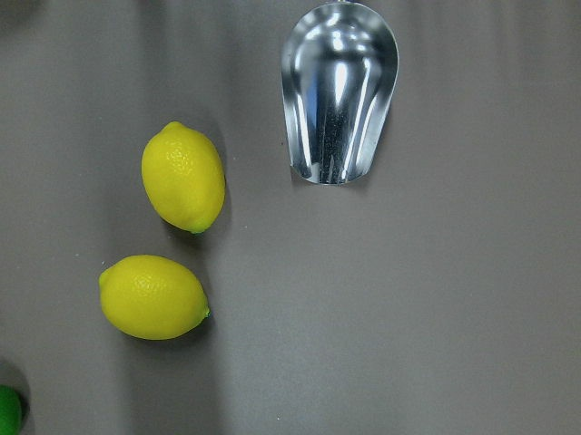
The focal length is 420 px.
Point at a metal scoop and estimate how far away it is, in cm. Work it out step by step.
Pixel: (339, 52)
Edge pixels: (283, 92), (391, 92)
Size in the image = 391 - 283 = 108 px
Physical size ≈ 9.1 cm
Distance from the camera = focal length × physical size / size in the image = 420 × 9.1 / 108 = 35.4 cm
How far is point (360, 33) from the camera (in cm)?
33.9
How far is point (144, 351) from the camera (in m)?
0.390
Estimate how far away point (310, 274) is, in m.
0.389
